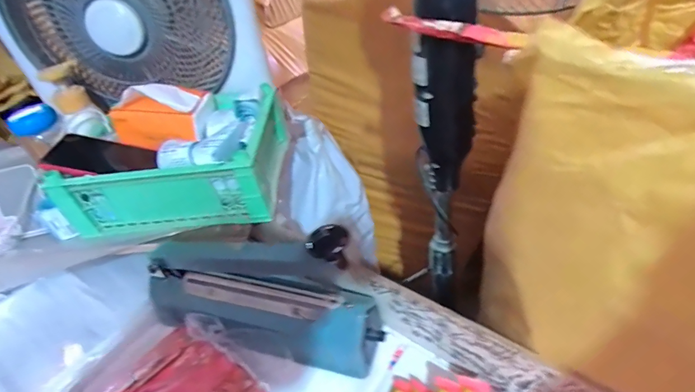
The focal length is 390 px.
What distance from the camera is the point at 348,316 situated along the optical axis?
1.456 ft

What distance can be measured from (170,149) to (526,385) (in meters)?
0.508

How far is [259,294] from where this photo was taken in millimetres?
476

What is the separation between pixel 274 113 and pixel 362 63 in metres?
0.379

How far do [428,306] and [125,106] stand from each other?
1.594 ft

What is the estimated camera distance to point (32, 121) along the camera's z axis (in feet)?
1.935

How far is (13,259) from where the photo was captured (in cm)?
55.2

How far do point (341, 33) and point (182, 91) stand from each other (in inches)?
15.78

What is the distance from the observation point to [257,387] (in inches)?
16.96

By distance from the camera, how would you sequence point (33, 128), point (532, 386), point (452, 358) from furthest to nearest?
point (33, 128)
point (452, 358)
point (532, 386)

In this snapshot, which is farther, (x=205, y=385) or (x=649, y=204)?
(x=205, y=385)

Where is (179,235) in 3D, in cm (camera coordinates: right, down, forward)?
(-23.4, 5.5, 54.6)

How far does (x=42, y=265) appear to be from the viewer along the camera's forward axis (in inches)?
22.00

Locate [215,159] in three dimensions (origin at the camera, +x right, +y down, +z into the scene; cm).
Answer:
(-16.4, -4.6, 48.6)

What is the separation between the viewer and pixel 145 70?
637 mm

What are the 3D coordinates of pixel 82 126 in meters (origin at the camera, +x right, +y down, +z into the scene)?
(-0.408, -0.106, 0.602)

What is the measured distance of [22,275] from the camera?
0.568 metres

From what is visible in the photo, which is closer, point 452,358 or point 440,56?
point 440,56

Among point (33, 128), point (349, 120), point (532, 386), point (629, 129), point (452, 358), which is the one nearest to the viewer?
point (629, 129)

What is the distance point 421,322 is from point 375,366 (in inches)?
3.12

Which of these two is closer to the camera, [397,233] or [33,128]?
[33,128]

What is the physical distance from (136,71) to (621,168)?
2.197 feet

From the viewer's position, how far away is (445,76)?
42.0 centimetres
